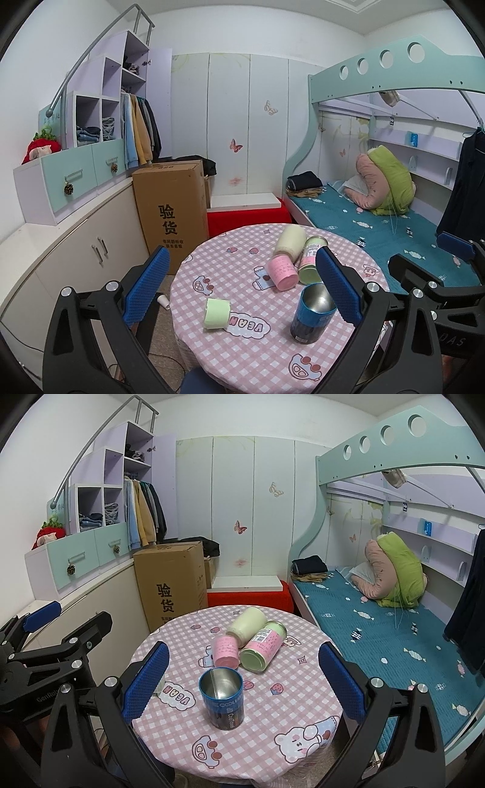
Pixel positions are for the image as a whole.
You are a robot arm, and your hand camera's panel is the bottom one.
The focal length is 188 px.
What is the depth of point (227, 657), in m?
0.384
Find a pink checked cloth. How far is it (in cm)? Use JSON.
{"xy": [272, 712], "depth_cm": 29.9}
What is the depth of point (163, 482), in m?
1.439
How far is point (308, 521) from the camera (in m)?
1.677
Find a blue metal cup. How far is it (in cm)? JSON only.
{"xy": [222, 694], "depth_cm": 25.1}
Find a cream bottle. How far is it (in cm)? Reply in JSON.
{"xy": [247, 626], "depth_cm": 47.1}
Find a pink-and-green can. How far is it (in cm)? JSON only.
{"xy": [264, 647], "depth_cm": 39.3}
